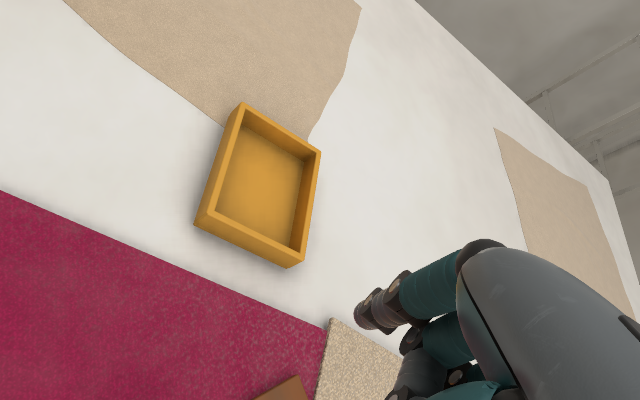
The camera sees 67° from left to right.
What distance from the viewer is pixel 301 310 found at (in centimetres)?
53.6

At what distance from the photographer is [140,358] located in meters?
0.396

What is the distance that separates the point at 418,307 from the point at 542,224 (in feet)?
3.255

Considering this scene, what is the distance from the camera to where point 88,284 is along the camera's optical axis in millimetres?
394

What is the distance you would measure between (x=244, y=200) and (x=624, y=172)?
3.180 m

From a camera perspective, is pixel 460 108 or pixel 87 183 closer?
pixel 87 183

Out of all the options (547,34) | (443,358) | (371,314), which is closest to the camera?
(443,358)

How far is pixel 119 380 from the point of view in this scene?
380mm

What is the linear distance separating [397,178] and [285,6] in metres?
0.325

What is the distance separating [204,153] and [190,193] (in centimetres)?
5.7

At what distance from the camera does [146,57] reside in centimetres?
54.3

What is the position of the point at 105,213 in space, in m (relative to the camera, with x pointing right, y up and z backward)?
(-0.196, -0.012, -0.440)

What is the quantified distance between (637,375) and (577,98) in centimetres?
319.7

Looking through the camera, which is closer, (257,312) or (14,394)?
(14,394)

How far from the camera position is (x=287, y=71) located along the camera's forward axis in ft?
2.285

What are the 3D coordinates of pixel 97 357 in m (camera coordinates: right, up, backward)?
(-0.174, -0.123, -0.377)

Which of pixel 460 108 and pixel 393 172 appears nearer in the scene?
pixel 393 172

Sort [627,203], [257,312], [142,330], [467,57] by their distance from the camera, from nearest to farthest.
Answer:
1. [142,330]
2. [257,312]
3. [467,57]
4. [627,203]

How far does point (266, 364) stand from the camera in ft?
1.535

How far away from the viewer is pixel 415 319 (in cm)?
17.4

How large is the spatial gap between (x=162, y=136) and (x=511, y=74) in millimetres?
2671

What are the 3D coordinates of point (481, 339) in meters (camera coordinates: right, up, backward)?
(0.036, -0.031, -0.107)

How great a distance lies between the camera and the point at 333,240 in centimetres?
61.5
